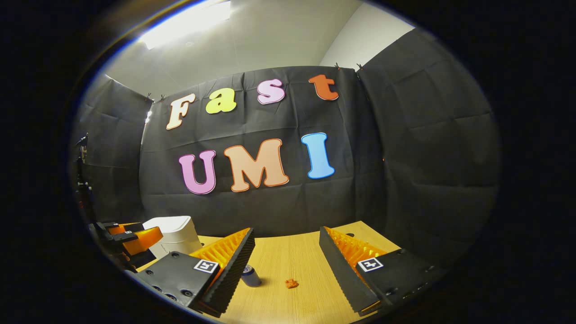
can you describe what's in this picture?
it's a fisheye view of a wooden table with a small orange object and a small dark object between two black and orange gripper fingers, in front of a black backdrop with colorful letters reading "fast umi".

How far is the spot at pixel (329, 163) from where the picture was taken? Tell me briefly.
Looks like 95.3cm.

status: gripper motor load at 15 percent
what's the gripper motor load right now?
the gripper motor load is at 15 percent.

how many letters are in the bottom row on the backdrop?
there are three letters in the bottom row.

From where the camera sits, does the spot at pixel (356, 229) lie nearer than the point at (291, 283)?
Nope

Quick check: how far is the point at (291, 283) from the spot at pixel (241, 175)? Tell me briefly.
Somewhere around 76.3cm.

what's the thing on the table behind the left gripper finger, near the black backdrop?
a white box or bin

